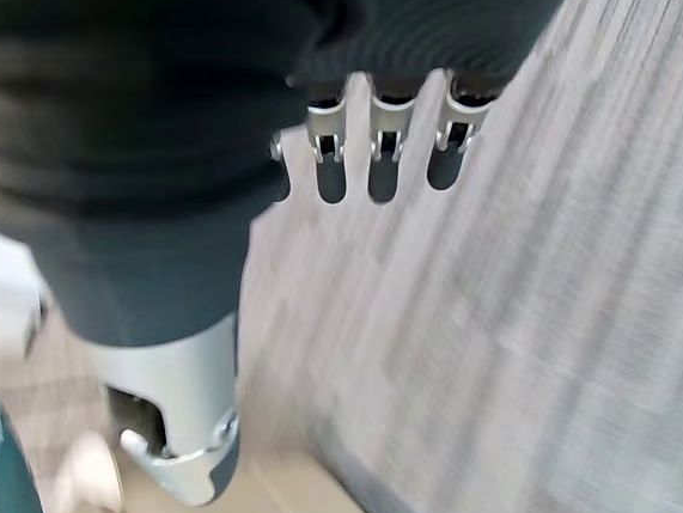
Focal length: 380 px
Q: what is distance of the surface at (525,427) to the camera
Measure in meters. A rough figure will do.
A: 0.57 m
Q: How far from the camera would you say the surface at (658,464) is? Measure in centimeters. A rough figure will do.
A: 48 cm
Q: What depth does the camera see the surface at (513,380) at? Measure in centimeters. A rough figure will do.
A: 59 cm
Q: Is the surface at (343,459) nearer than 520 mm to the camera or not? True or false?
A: false
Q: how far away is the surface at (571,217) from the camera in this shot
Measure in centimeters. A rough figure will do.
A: 62 cm
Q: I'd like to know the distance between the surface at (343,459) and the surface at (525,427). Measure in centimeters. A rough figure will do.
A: 35 cm
